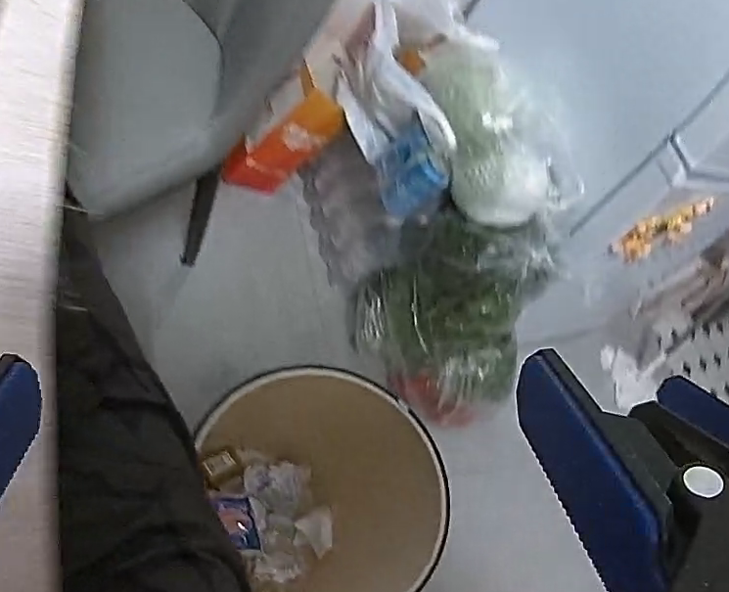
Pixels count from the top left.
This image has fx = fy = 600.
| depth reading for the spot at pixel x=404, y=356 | 38.8in |
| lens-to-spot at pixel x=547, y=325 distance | 46.8in |
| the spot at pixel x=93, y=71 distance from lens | 21.5in |
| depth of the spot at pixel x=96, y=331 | 13.9in |
